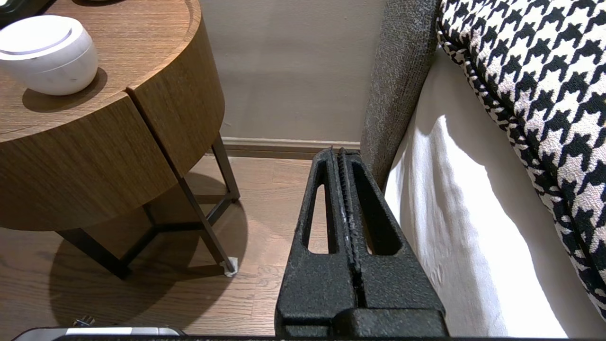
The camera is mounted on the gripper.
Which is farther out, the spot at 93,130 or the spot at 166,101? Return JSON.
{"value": "spot at 166,101"}

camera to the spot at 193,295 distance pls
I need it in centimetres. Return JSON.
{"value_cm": 73.5}

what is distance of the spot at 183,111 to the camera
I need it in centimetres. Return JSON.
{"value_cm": 39.8}

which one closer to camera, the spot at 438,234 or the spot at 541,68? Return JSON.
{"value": "spot at 541,68"}

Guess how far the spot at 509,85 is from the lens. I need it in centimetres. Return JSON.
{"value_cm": 25.6}

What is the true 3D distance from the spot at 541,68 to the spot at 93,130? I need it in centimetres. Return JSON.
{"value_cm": 41.2}

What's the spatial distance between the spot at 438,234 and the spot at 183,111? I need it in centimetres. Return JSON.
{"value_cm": 34.8}

